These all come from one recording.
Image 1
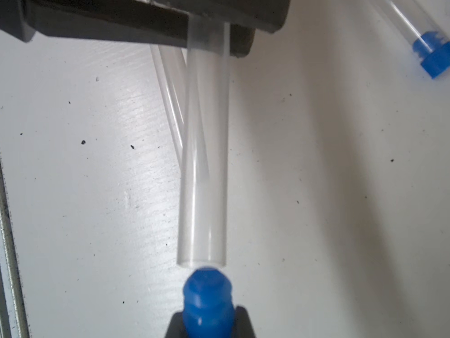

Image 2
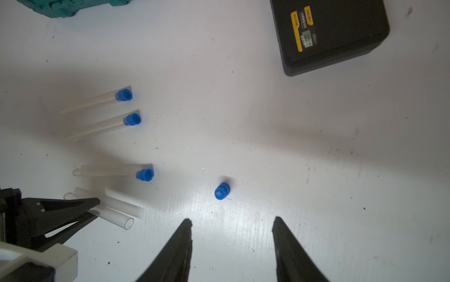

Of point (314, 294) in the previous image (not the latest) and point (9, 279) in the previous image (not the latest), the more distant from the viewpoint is point (9, 279) in the previous image (not the latest).
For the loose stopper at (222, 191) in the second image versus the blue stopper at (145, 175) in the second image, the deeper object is the blue stopper.
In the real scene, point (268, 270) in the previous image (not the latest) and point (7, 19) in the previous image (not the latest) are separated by 17.1 cm, point to point.
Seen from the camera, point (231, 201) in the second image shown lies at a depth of 20.0 cm.
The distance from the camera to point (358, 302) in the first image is 18.0 cm.
